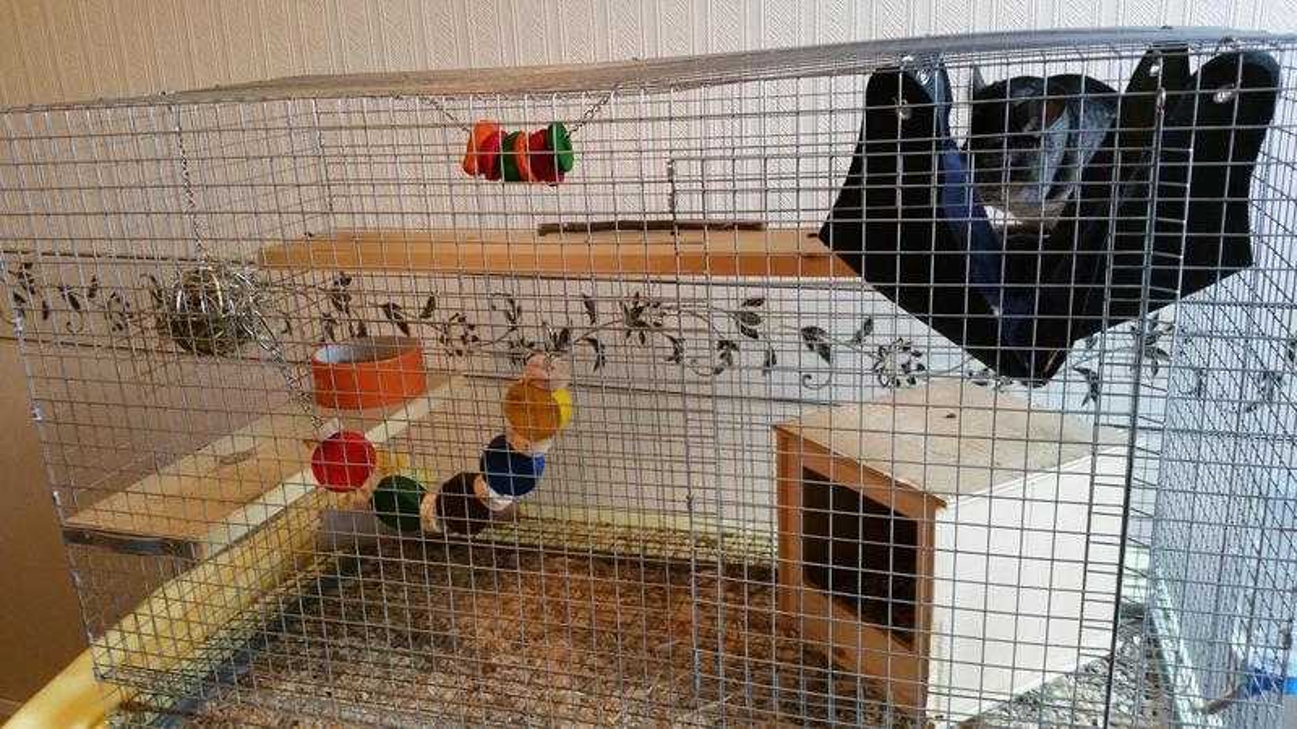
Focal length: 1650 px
How much is the width of the metal hay ball? Round it. Use a full sentence.
The metal hay ball has a width of 10 centimeters.
I need the length of the wooden platform at (561, 253). Round it. Use a full sentence.
The physical length of the wooden platform at (561, 253) comes to roughly 62 centimeters.
Using depth, how far is the wooden platform at (561, 253) from the metal hay ball at (209, 310)? Round it. Use a full sentence.
distance from the wooden platform at (561, 253) to the metal hay ball at (209, 310) is roughly 40 centimeters
